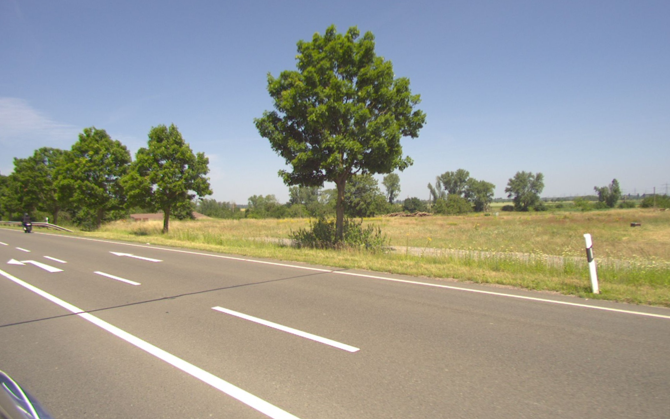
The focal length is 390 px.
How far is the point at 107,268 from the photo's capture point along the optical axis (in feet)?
34.8

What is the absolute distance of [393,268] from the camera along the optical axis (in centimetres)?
1019

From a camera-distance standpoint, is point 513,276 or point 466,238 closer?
point 513,276

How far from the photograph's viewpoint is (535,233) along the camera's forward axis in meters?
25.8

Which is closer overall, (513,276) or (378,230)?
(513,276)

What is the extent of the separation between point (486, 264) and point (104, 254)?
13.3 m

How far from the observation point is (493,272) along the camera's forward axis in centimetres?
938

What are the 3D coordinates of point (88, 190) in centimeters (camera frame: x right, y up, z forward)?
(-2148, 160, 3388)

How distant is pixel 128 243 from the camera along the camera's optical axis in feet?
67.8

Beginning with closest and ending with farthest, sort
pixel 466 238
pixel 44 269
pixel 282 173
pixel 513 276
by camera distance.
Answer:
pixel 513 276
pixel 44 269
pixel 282 173
pixel 466 238

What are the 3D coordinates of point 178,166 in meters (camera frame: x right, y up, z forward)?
(-10.54, 2.82, 26.17)

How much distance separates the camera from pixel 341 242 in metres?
15.3

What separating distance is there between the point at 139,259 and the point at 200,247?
13.4 feet

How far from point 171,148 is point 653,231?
106 feet

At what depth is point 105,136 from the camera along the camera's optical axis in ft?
119

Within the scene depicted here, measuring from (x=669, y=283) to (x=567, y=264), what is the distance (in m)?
1.88

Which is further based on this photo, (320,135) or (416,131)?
(416,131)

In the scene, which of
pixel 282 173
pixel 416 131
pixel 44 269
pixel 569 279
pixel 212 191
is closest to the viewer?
pixel 569 279

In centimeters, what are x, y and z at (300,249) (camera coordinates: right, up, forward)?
(-137, -153, 1529)

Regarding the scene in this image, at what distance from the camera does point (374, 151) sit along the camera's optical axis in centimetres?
1388

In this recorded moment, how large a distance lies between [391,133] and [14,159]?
51688 mm

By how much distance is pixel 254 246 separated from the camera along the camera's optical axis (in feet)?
55.0

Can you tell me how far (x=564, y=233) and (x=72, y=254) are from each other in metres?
25.9
